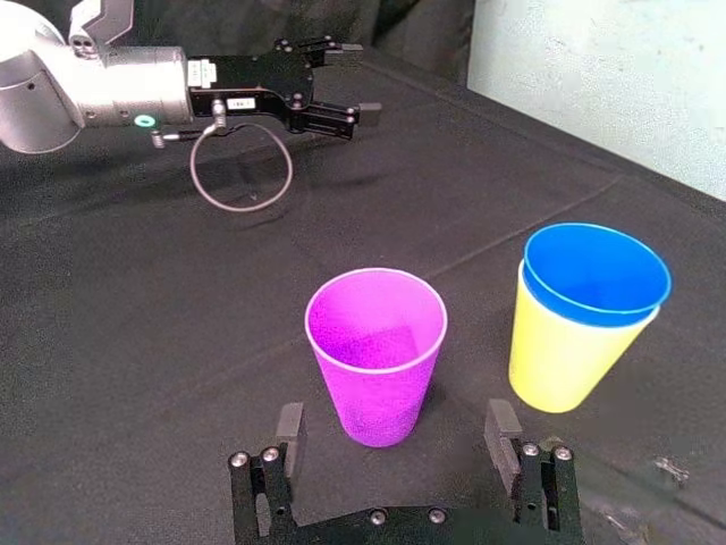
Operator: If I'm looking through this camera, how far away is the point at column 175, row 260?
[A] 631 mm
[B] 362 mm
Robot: B
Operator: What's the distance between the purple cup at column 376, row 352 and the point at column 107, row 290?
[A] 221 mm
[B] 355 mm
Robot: A
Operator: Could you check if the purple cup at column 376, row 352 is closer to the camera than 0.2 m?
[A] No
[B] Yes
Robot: A
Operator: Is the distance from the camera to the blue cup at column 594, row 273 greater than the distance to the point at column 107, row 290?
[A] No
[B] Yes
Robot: A
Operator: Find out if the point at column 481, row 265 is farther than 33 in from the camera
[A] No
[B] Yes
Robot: A
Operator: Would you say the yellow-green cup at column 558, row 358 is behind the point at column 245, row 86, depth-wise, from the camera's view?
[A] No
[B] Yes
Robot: A
